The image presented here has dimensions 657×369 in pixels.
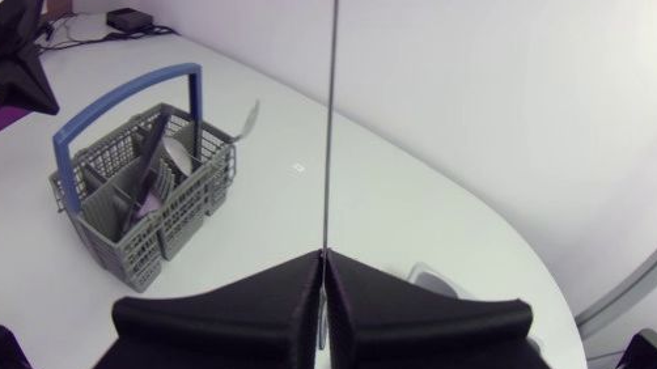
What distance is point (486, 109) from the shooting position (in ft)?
1.979

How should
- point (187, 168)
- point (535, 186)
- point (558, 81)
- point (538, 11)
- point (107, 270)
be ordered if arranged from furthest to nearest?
point (535, 186) → point (558, 81) → point (538, 11) → point (107, 270) → point (187, 168)

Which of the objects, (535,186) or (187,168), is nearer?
(187,168)

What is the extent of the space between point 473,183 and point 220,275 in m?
0.634

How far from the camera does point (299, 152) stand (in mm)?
602

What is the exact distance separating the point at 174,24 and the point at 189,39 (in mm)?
121

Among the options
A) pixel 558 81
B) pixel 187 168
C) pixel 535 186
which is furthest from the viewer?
pixel 535 186

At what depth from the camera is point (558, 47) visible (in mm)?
444

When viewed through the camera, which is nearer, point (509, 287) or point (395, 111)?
point (509, 287)

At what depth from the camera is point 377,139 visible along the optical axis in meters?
0.739

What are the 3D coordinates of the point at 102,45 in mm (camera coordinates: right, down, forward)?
(-771, -472, 713)

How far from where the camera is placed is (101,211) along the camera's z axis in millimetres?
266

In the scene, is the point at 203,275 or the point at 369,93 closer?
the point at 203,275

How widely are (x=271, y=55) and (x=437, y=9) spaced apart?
1.567ft

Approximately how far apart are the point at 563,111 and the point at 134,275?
2.721 feet

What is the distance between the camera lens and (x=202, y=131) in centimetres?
39.8

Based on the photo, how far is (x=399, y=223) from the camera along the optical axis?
0.542 metres

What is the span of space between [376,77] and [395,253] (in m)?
0.433

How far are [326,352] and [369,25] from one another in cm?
66.7

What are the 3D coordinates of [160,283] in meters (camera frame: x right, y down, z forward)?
(-0.215, 0.128, 0.324)

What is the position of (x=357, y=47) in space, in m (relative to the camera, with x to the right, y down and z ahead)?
(0.073, -0.335, 0.674)

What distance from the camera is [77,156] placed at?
27.1cm

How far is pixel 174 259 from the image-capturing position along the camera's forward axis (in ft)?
1.164
